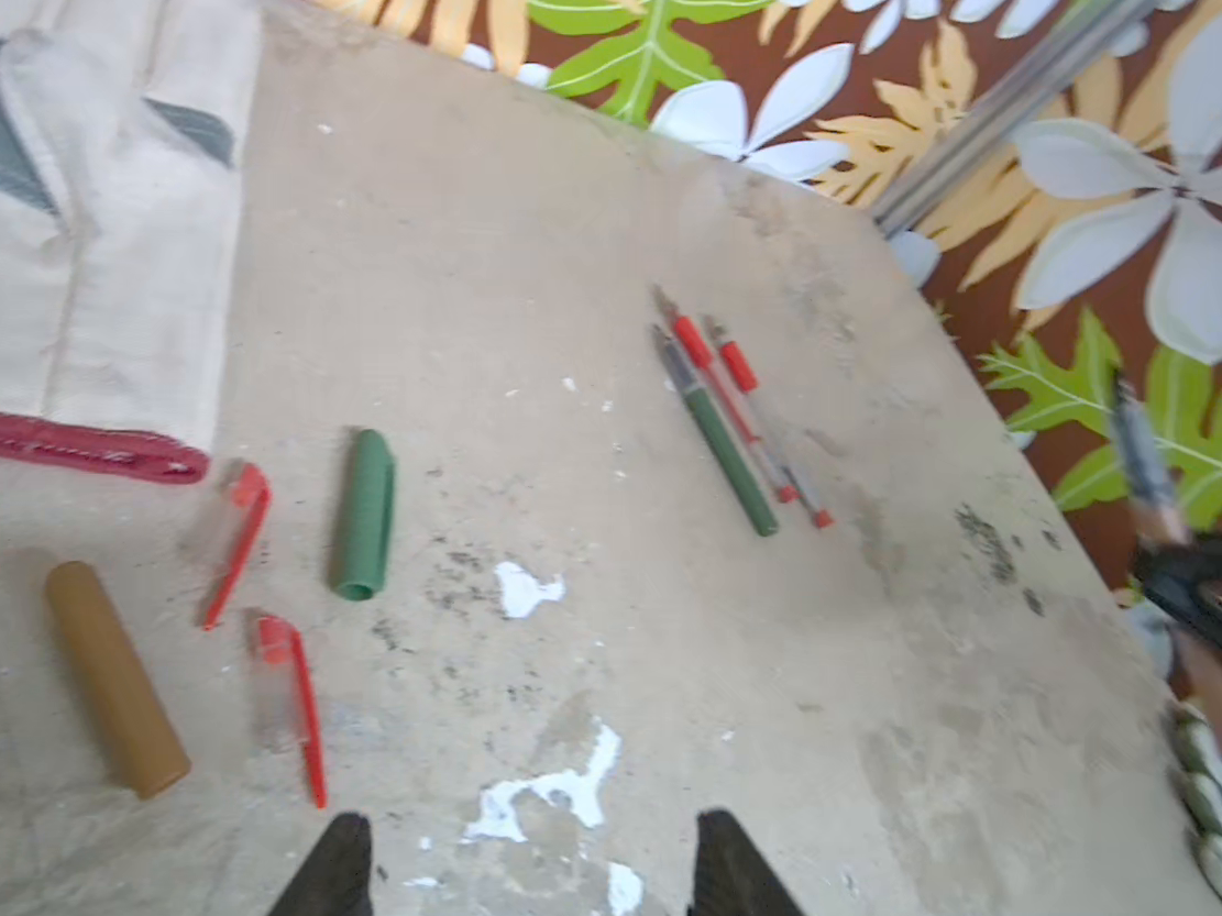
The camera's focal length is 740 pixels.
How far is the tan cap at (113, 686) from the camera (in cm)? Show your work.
True size ≈ 5.9 cm
Edges: (55, 566), (163, 790)
Size in pixels = √((163 − 55)² + (790 − 566)²) = 249 px
Distance from the camera = focal length × true size ÷ size in pixels = 740 × 5.9 ÷ 249 = 17.5 cm
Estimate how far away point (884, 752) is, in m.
0.340
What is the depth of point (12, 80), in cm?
25.1
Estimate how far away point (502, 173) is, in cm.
42.0
